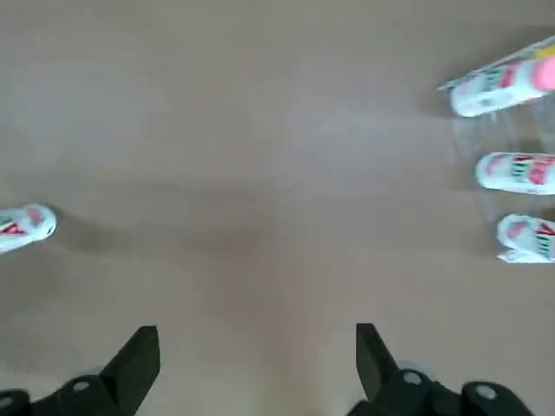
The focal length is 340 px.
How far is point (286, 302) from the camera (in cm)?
66.6
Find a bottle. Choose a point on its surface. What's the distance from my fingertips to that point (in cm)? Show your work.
Where the fingertips would meet: at (260, 327), depth ≈ 15.6 cm
Bottle: at (506, 86), depth ≈ 45.2 cm
Forward = object depth - fingertip depth = 45.2 - 15.6 = 29.6 cm
Right of the fingertips ≈ 31.7 cm
Down from the fingertips ≈ -22.2 cm
Total distance = √(forward² + right² + down²) = √(29.6² + 31.7² + (-22.2)²) = 48.7 cm
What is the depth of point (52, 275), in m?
0.659
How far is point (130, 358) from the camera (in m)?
0.120
